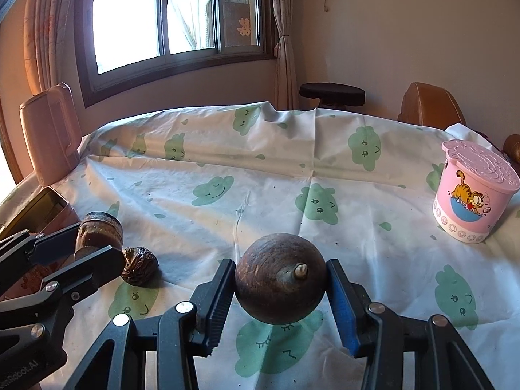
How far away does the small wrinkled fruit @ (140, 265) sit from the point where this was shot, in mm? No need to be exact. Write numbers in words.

one hundred fifty millimetres

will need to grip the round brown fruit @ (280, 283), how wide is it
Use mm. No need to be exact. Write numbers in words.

forty-four millimetres

